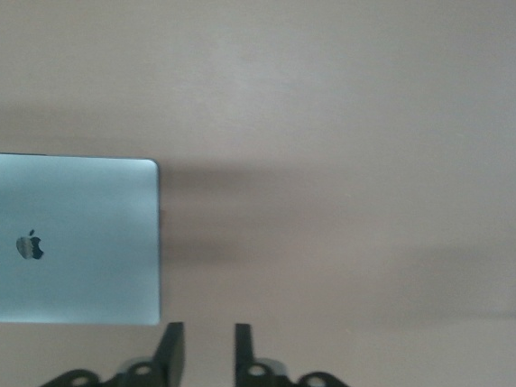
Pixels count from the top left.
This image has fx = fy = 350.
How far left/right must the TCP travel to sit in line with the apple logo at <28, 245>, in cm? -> Left: 23.2 cm.
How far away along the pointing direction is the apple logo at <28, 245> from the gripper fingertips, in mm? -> 253 mm.
